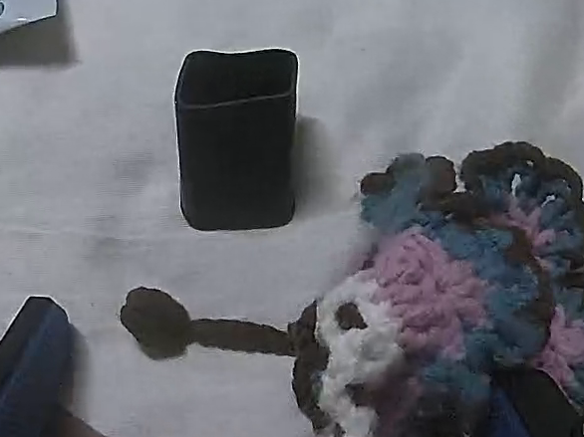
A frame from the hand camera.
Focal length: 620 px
[request] Which is the more faraway one, the small black cup at <236, 152> or the crocheted butterfly at <438, 361>? Format: JSON
[reply] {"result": "small black cup"}
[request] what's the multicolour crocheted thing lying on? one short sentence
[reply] It is lying on a whitish cloth.
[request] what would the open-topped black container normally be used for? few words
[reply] holding small items
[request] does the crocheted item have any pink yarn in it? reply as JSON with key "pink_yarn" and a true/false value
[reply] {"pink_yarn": true}
[request] Planning a pinch grasp on the small black cup at <236, 152>: how wide is it? Use centimeters. Roughly is fine. Format: JSON
[reply] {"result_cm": 2}
